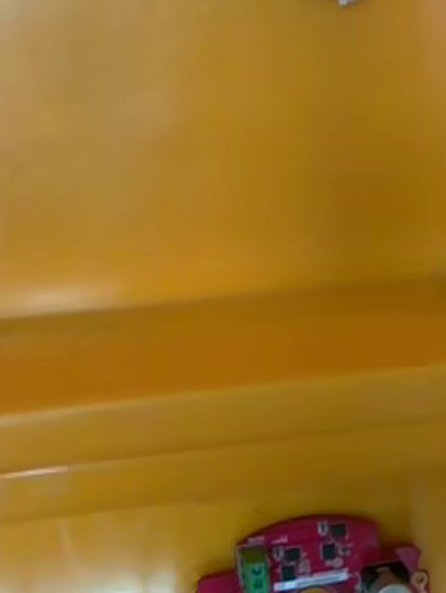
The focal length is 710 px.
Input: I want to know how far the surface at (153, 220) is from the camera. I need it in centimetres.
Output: 22.3
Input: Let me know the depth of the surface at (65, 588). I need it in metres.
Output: 0.254
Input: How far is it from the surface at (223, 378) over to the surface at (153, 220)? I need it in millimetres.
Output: 68
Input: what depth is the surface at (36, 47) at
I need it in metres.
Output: 0.209
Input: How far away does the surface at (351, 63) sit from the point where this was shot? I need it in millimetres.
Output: 216
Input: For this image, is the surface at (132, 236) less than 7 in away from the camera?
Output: nope
